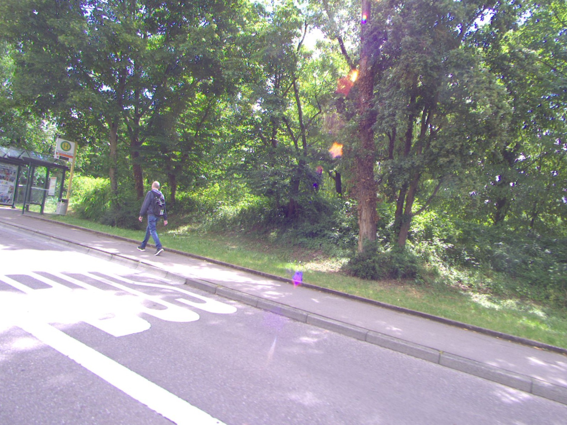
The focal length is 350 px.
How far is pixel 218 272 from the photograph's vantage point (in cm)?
821

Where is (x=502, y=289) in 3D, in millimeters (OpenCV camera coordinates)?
(6397, 2171, 9808)

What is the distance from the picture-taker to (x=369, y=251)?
32.2ft

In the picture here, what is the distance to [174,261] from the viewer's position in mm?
8838

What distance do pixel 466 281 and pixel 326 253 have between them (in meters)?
4.66

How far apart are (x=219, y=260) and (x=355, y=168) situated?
4.84 meters

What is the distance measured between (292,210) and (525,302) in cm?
1043

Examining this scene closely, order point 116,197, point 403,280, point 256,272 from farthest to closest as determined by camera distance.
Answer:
point 116,197, point 403,280, point 256,272

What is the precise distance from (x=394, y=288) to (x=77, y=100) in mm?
13103

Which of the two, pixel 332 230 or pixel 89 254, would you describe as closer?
pixel 89 254

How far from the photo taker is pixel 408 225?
10.6 metres

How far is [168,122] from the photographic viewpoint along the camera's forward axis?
18.1 metres

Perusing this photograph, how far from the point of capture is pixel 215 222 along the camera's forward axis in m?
17.6

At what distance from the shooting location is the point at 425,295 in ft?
28.1

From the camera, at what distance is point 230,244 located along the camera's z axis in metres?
14.2

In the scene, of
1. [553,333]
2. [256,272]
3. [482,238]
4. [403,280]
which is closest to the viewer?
[553,333]

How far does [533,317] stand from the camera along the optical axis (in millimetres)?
7459

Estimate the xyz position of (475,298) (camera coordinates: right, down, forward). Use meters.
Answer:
(5.32, 2.28, 9.36)

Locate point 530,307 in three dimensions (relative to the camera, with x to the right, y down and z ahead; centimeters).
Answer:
(658, 243, 889)

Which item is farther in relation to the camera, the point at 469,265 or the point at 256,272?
the point at 469,265

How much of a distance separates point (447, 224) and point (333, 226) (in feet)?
14.9

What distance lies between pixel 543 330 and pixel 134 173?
19861mm

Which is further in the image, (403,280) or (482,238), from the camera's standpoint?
(482,238)
